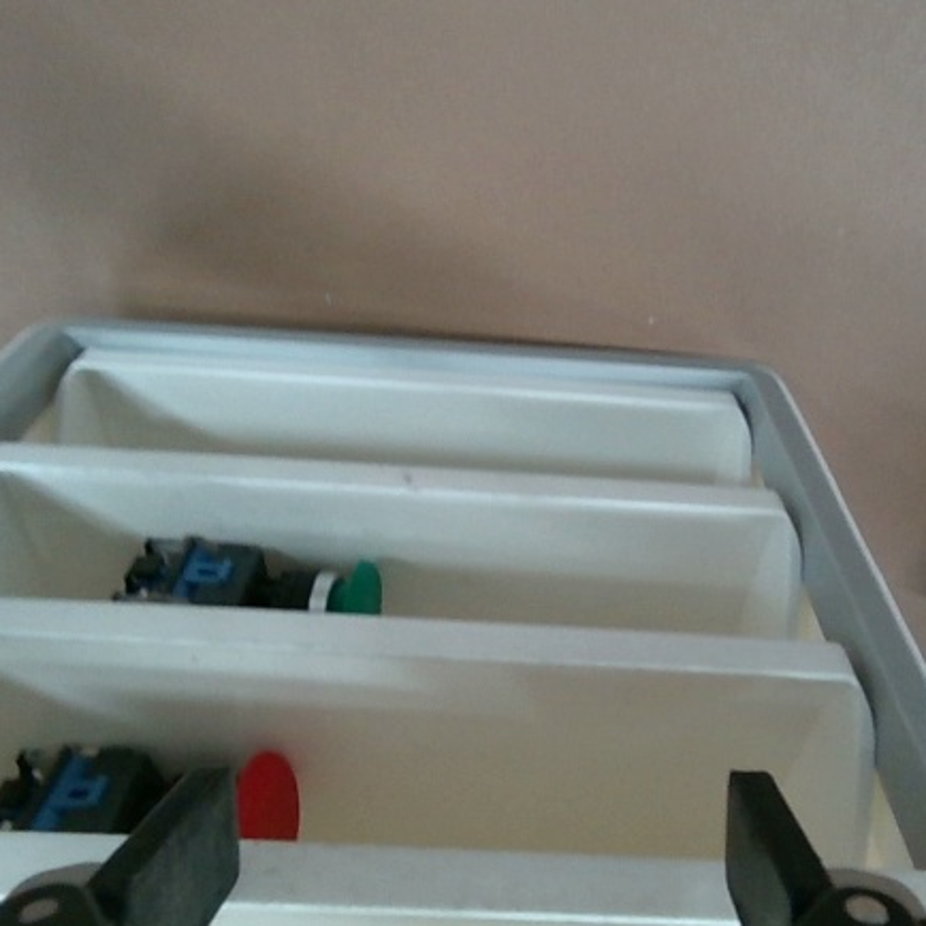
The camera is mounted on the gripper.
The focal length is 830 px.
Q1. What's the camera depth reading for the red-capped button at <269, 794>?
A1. Looks like 22.8 cm.

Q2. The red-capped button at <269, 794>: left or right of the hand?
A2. I'd say left.

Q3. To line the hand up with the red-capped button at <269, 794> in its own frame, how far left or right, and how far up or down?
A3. It's 6.3 cm left and 2.4 cm down.

